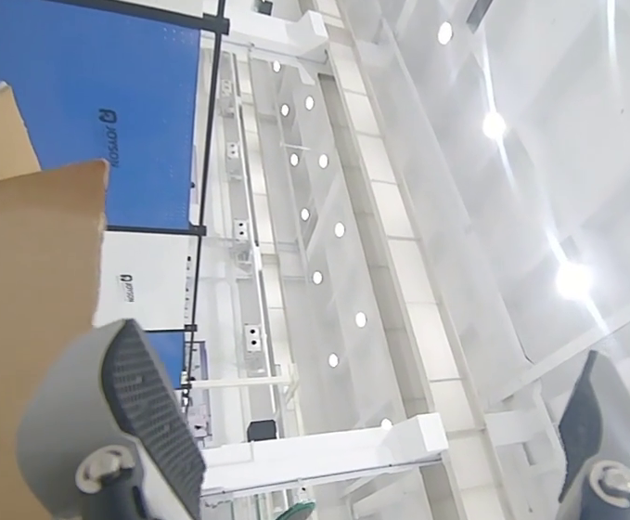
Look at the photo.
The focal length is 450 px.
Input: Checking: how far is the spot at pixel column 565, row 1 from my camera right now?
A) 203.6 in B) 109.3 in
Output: A)
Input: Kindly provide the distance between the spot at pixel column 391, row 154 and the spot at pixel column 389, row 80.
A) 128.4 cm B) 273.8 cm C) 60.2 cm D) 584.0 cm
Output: A)
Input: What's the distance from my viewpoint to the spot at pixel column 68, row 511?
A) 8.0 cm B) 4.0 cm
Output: A)
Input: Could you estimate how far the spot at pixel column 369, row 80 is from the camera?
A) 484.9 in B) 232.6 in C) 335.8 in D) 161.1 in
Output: C)
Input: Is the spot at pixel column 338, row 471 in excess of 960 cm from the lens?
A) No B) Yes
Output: A)
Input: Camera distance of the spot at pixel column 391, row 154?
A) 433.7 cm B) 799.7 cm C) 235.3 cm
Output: B)
